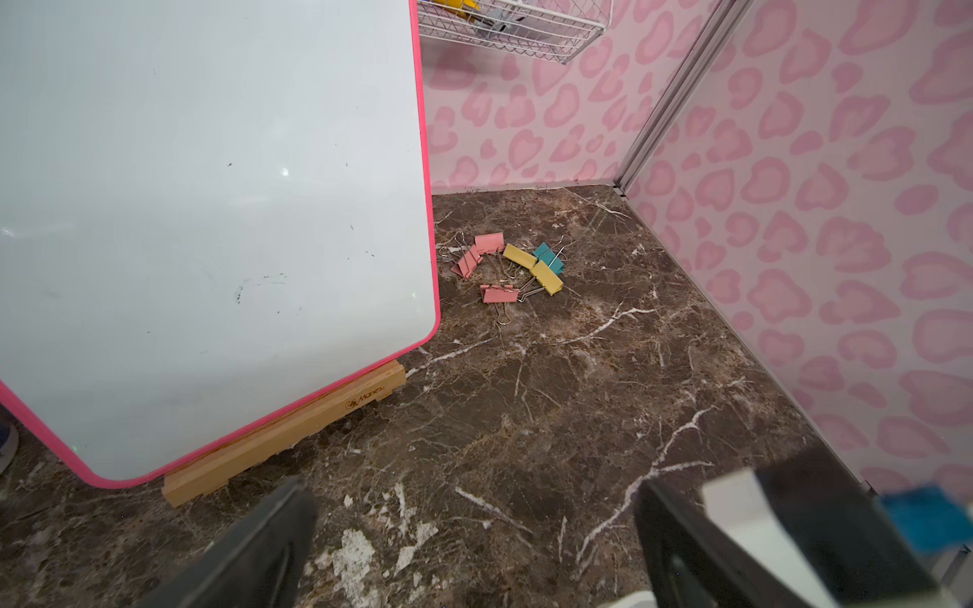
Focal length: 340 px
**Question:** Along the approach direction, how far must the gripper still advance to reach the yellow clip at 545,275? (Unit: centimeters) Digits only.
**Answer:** 41.3

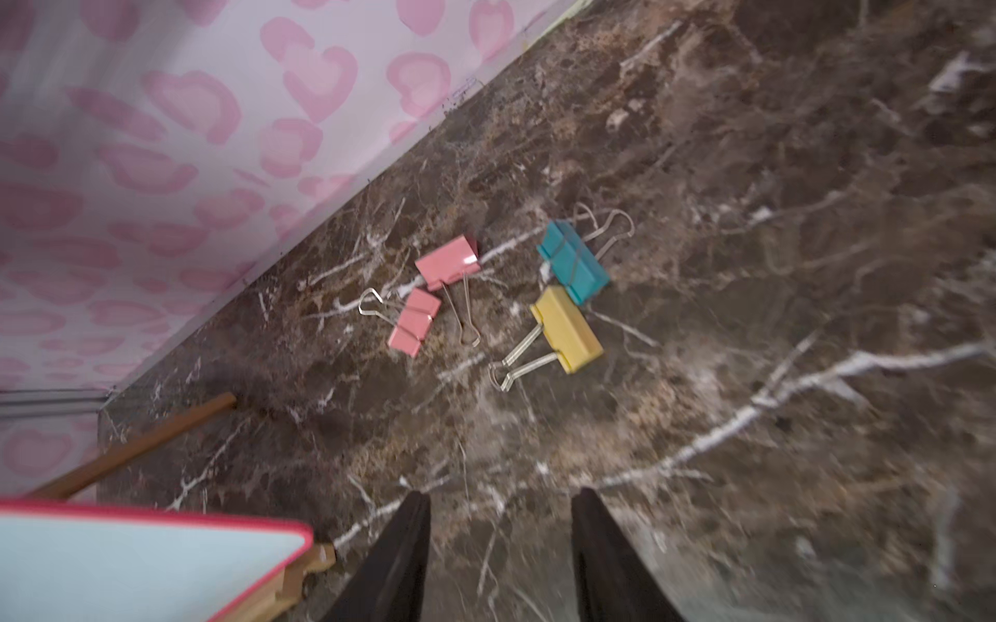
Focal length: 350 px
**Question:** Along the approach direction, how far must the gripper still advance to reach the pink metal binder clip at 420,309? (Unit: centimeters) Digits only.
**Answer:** 19.7

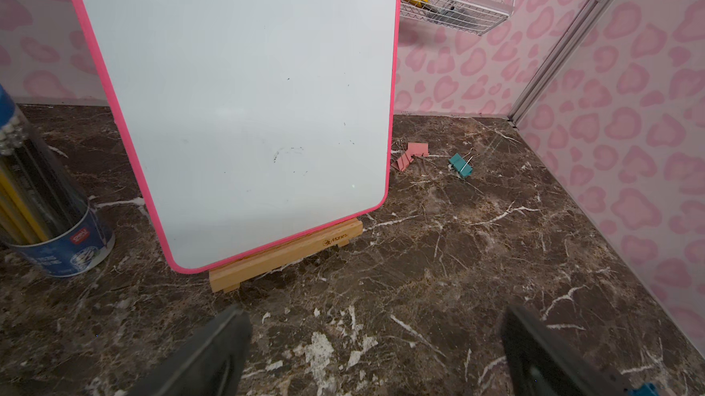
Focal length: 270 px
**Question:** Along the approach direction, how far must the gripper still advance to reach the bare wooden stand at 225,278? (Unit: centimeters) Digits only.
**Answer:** 14.8

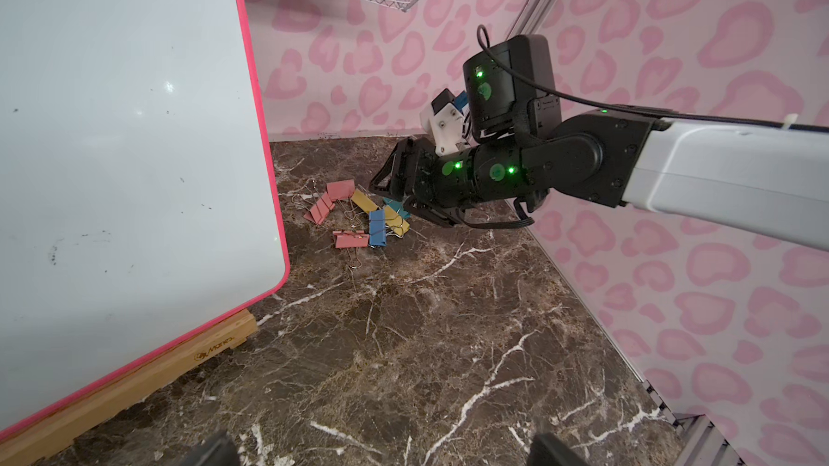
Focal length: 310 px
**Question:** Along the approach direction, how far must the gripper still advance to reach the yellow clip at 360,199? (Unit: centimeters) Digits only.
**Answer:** 43.6

